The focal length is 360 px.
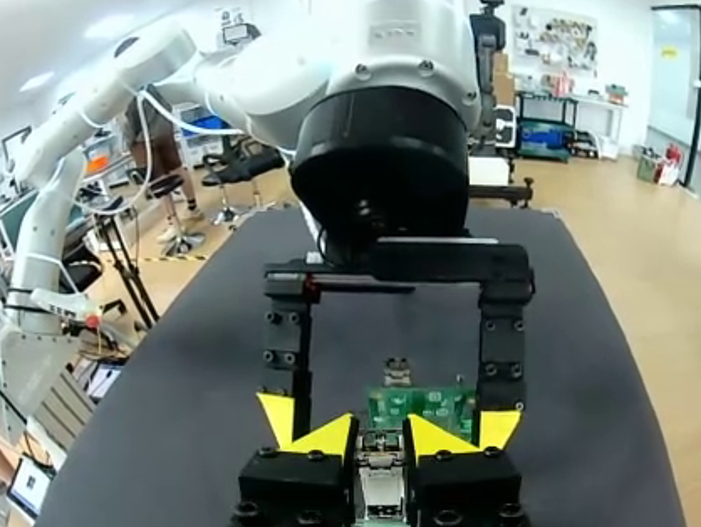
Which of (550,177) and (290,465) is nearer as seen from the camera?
(290,465)

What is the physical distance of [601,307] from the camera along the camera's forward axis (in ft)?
1.298

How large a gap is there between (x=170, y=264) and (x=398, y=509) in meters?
2.632

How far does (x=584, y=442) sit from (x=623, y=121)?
4638mm

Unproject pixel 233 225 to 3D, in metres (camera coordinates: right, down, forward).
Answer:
(-0.932, -0.308, 2.718)

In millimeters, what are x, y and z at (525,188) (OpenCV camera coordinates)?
(1107, -500, 2044)

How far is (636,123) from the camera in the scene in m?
3.080

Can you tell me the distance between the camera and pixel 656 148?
3017 mm

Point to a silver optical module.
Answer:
(379, 480)

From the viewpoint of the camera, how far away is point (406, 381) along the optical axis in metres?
0.185

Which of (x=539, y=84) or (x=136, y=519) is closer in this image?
(x=136, y=519)

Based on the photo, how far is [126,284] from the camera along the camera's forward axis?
150.9cm

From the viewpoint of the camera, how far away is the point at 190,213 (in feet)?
10.241

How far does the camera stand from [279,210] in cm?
79.1

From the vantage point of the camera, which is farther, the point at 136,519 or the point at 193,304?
the point at 193,304

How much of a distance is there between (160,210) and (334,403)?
353.2cm

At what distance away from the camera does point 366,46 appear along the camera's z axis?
0.165 meters

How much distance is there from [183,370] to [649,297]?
1992mm
